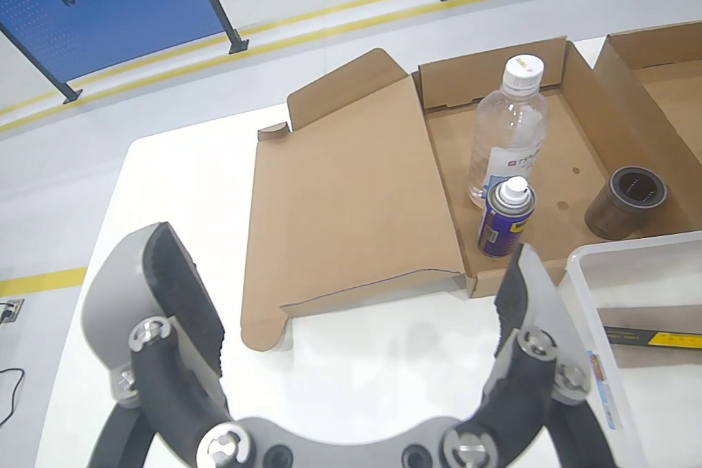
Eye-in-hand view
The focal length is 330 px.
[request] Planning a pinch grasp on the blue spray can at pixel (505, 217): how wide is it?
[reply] 4.0 centimeters.
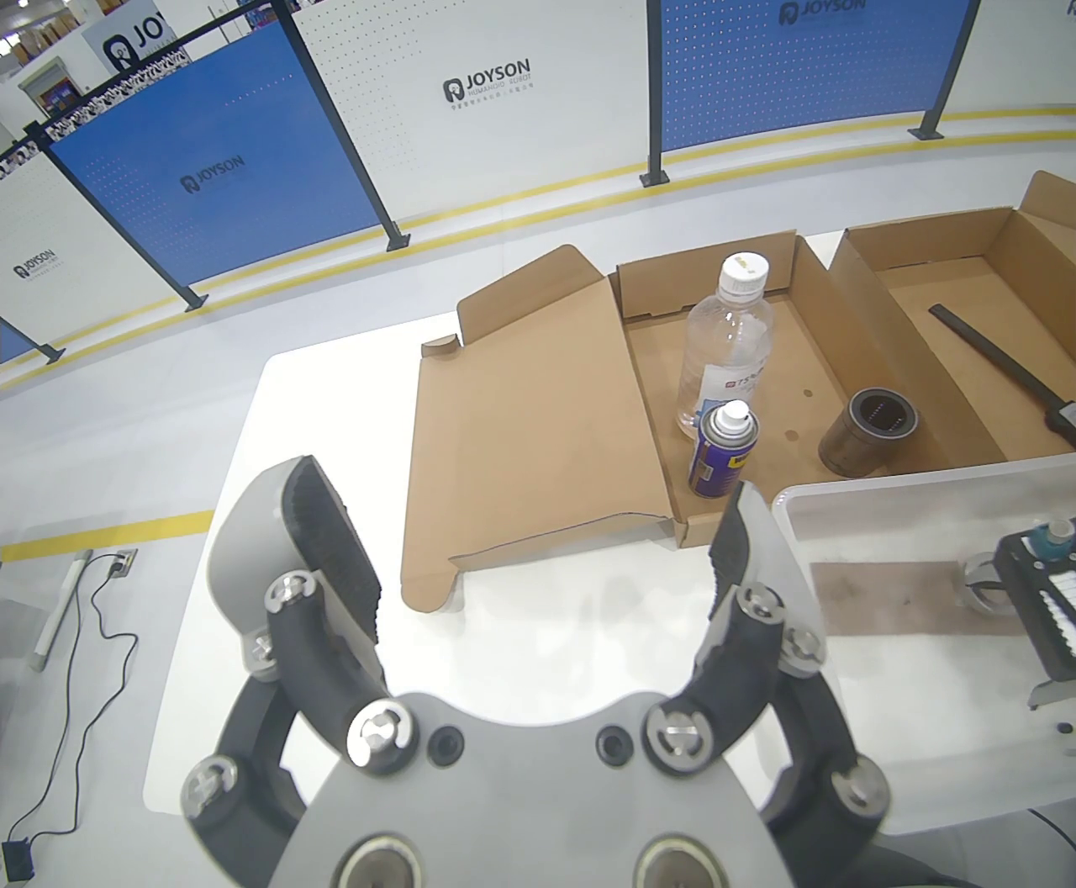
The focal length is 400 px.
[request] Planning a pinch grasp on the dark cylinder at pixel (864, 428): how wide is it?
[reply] 5.4 centimeters.
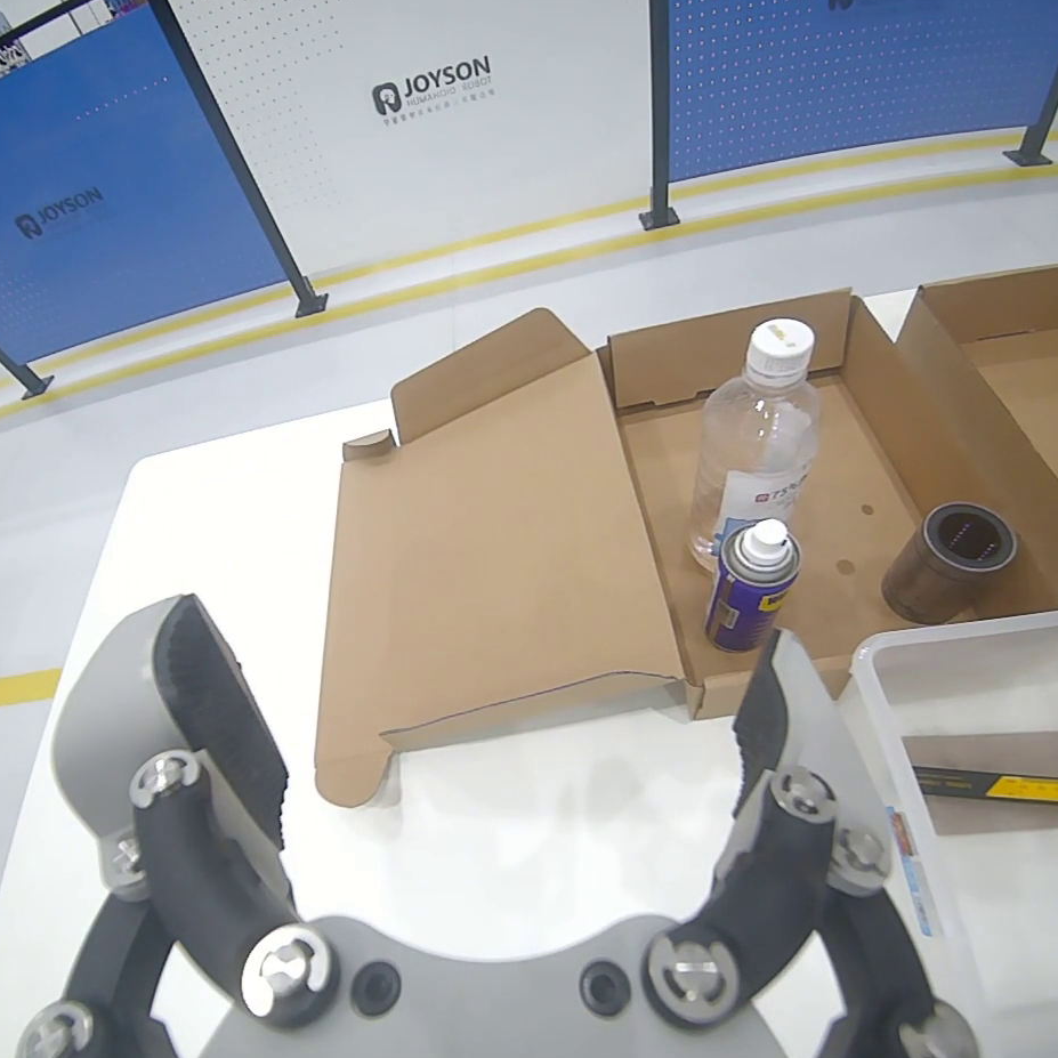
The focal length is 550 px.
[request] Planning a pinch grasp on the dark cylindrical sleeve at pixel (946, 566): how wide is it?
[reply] 5.4 centimeters.
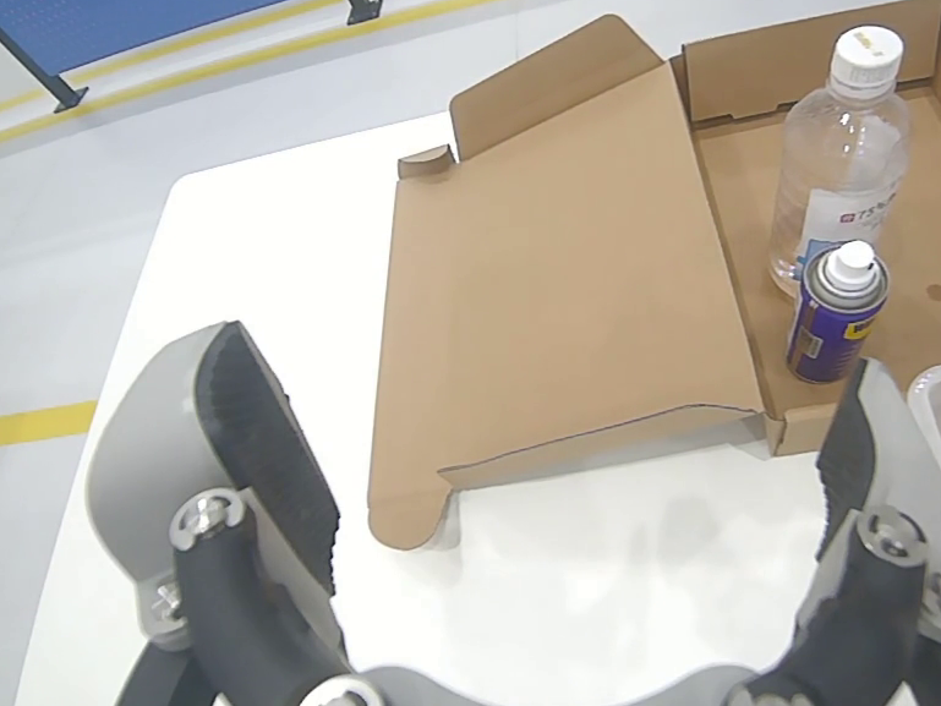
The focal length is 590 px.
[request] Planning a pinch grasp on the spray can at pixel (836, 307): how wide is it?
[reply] 3.9 centimeters.
